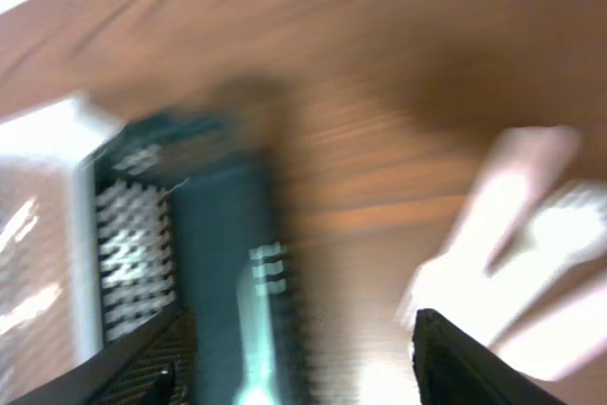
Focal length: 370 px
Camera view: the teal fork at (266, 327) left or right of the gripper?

Hmm, left.

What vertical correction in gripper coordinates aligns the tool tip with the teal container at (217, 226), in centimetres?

Move the gripper 8cm down.

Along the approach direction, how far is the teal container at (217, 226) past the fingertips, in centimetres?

20cm ahead.

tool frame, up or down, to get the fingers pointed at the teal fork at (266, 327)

Go down.

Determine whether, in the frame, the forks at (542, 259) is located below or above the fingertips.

The forks at (542, 259) appears above the fingertips in the frame.

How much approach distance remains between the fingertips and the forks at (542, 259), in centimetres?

I'd say 13cm.

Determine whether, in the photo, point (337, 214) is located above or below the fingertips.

Point (337, 214) appears above the fingertips in the photo.

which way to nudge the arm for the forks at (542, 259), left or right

I'm going with right.

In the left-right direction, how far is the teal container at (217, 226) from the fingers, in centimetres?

It comes to 7cm left.

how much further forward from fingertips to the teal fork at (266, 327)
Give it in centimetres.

14cm ahead.

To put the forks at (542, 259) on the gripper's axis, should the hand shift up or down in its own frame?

Shift down.

